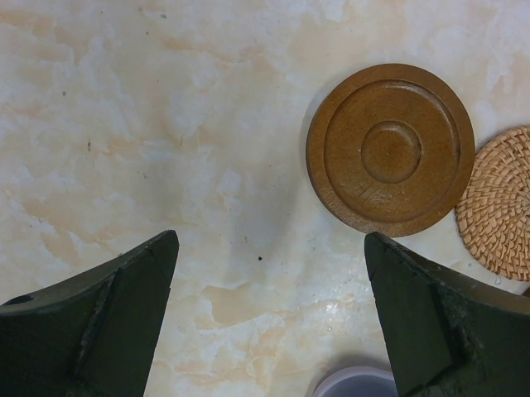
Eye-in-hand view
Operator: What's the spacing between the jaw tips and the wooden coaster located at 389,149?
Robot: It's 11.1 cm.
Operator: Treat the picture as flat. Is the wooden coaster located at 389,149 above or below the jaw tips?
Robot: The wooden coaster located at 389,149 appears above the jaw tips in the picture.
